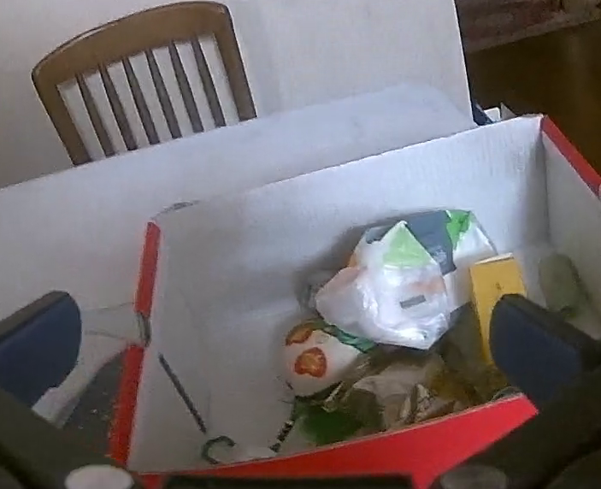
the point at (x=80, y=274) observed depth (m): 0.592
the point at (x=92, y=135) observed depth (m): 1.404
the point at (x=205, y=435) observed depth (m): 0.399
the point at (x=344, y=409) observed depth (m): 0.358
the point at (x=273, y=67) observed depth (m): 1.437
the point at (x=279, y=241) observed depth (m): 0.442
